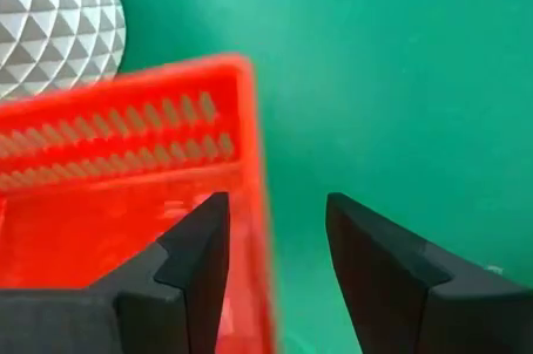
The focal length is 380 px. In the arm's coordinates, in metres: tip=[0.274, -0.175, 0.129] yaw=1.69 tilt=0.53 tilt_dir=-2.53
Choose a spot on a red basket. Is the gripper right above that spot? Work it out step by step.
Red basket: at (2, 158)
Spot straight below the gripper: (317, 201)
Gap right in the picture ≈ -0.132 m
Gap up in the picture ≈ 0.021 m
Picture right, in the arm's axes = (cos(yaw), sin(yaw)) = (cos(1.69), sin(1.69)) = (-0.119, 0.993)
Picture up, in the arm's axes = (-sin(yaw), cos(yaw)) = (-0.993, -0.119)
Move = gap right * picture right + gap up * picture up = -0.132 * (-0.119, 0.993) + 0.021 * (-0.993, -0.119) = (-0.005, -0.134) m
Goal = tip + move = (0.274, -0.175) + (-0.005, -0.134) = (0.269, -0.309) m
Distance to move = sqrt((-0.005)^2 + (-0.134)^2) = 0.134 m
Lined up (within 0.02 m)? 0.134 >= 0.02, so no
